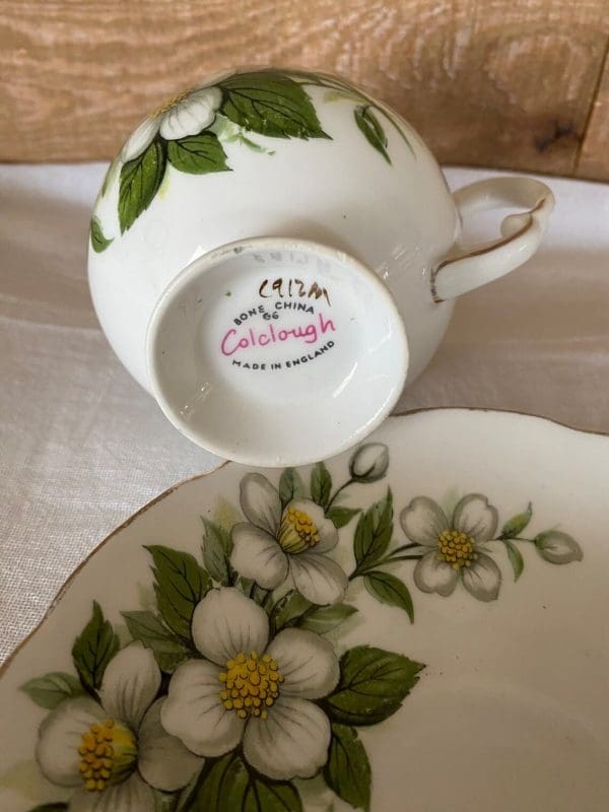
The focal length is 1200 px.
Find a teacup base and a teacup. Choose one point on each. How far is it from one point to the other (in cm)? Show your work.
Teacup base: at (276, 351), depth: about 24.4 cm
Teacup: at (288, 259), depth: about 23.0 cm
Difference in the image plane: about 1.7 cm
Depth difference = 24.4 - 23.0 = 1.4 cm
Straight-line distance = sqrt(difference in the image plane^2 + depth difference^2) = sqrt(1.7^2 + 1.4^2) = 2.2 cm
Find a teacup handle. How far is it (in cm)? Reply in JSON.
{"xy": [502, 248], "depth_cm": 24.8}
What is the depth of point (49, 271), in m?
0.332
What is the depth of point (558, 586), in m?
0.254
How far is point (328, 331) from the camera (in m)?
0.243
